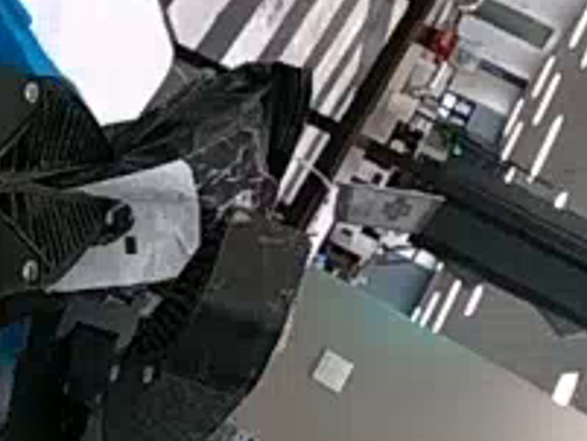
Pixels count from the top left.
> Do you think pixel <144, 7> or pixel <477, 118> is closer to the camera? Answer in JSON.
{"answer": "pixel <144, 7>"}
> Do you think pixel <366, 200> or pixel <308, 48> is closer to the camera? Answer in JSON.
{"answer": "pixel <366, 200>"}
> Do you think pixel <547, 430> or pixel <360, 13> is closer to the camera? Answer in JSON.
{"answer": "pixel <547, 430>"}
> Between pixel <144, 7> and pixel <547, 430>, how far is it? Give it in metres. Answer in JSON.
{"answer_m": 2.15}
